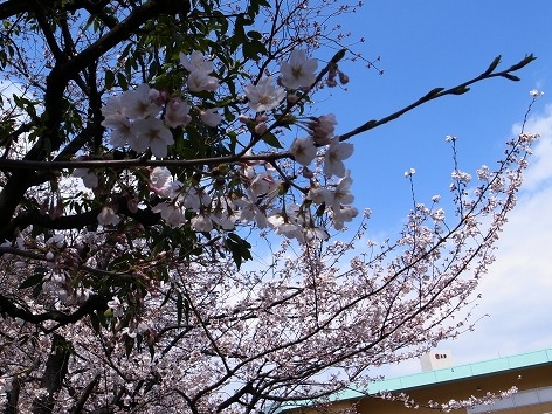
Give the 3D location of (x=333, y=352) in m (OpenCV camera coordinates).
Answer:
(0.67, 1.69, 6.74)

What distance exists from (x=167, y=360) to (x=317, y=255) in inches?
87.1

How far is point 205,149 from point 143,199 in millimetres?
577

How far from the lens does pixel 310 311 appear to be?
7413mm

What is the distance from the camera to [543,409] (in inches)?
771

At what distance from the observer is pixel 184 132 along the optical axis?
255 cm

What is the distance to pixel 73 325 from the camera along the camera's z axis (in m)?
6.18

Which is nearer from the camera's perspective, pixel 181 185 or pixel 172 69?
pixel 181 185

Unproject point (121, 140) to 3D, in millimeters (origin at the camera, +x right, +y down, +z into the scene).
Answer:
(-426, -182, 1557)

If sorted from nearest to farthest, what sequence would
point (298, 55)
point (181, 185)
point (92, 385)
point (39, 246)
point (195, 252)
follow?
point (298, 55), point (181, 185), point (39, 246), point (195, 252), point (92, 385)

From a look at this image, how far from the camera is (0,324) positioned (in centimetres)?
772

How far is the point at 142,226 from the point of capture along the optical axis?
3476 mm

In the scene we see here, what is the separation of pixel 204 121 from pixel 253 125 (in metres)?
0.17

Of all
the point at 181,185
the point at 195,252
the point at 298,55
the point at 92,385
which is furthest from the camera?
the point at 92,385

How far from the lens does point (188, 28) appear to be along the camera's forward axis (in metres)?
3.77

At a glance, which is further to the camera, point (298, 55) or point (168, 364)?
point (168, 364)

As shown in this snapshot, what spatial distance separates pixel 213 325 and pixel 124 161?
552 centimetres

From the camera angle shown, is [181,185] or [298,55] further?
[181,185]

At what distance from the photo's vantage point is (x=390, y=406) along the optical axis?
2047 cm

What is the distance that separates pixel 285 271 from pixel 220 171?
600 centimetres

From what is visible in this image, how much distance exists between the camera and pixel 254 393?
639 centimetres

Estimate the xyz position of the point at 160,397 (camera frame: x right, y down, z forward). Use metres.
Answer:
(-1.26, 2.07, 6.22)

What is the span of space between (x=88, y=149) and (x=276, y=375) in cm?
338
